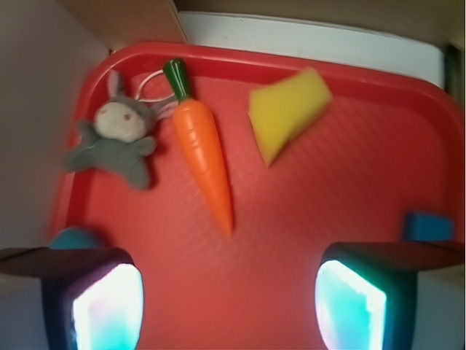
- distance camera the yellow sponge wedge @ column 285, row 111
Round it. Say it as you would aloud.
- Fifteen centimetres.
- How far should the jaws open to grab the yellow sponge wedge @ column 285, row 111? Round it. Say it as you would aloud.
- Four centimetres.
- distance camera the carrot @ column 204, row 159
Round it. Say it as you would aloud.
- Sixteen centimetres.
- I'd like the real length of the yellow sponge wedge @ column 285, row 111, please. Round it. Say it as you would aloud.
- Six centimetres.
